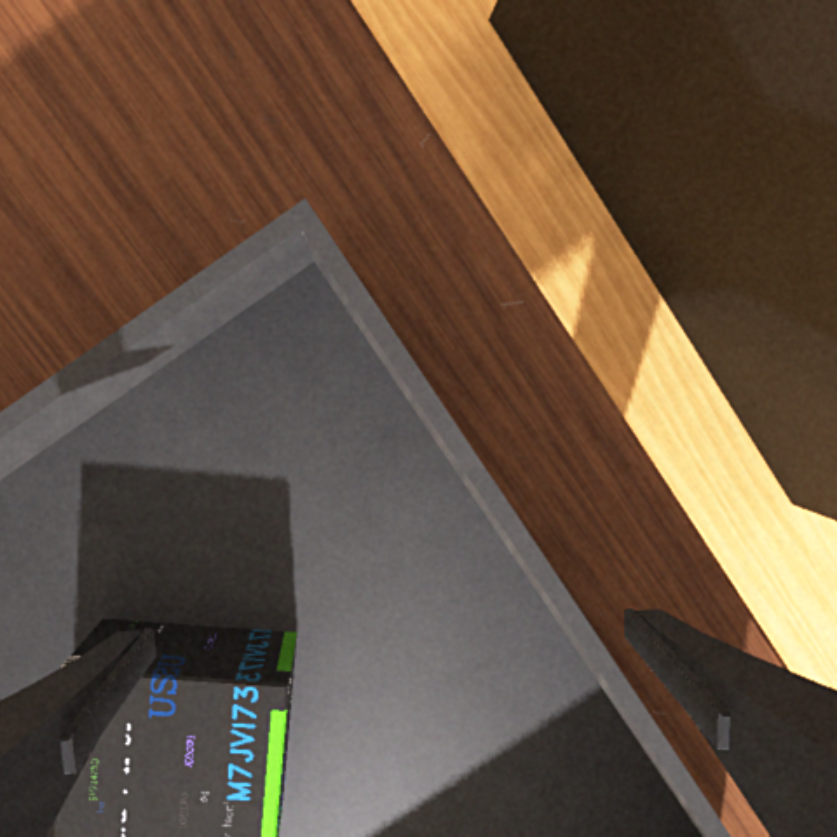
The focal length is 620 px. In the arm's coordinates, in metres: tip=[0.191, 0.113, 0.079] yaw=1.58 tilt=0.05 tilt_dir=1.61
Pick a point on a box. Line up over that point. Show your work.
Box: pixel (190, 738)
Going straight down, the gripper lands at: (375, 538)
Offset right in the image ≈ -0.053 m
Offset up in the image ≈ -0.044 m
Image right, in the arm's axes = (cos(yaw), sin(yaw)) = (cos(1.58), sin(1.58)) = (-0.009, 1.000)
Image up, in the arm's axes = (-sin(yaw), cos(yaw)) = (-1.000, -0.009)
Move = offset right · image right + offset up · image up = -0.053 · (-0.009, 1.000) + (-0.044) · (-1.000, -0.009) = (0.044, -0.053) m
New position = tip + move = (0.191, 0.113) + (0.044, -0.053) = (0.235, 0.060) m
Distance to move = √(0.044² + (-0.053)²) = 0.069 m
Lined up before the move (within 0.02 m)? 0.069 ≥ 0.02, so no
